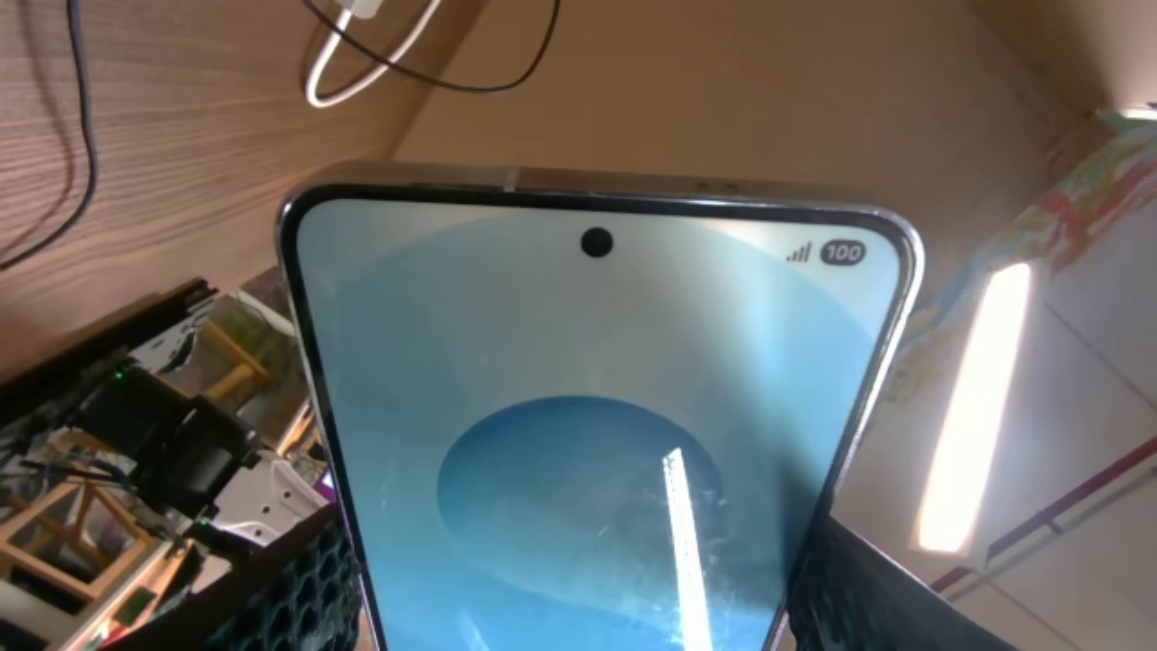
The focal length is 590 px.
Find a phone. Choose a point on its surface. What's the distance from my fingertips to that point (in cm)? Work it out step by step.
Where the fingertips would meet: pixel (573, 535), depth ≈ 9.5 cm
Phone: pixel (601, 340), depth ≈ 7.2 cm
Ahead = object depth - fingertip depth = 7.2 - 9.5 = -2.3 cm
Right of the fingertips ≈ 0.4 cm
Down from the fingertips ≈ -3.2 cm
Straight-line distance = sqrt(ahead^2 + right^2 + down^2) = sqrt((-2.3)^2 + 0.4^2 + (-3.2)^2) = 4.0 cm
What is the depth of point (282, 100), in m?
0.49
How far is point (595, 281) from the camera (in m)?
0.07
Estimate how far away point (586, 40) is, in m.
0.79
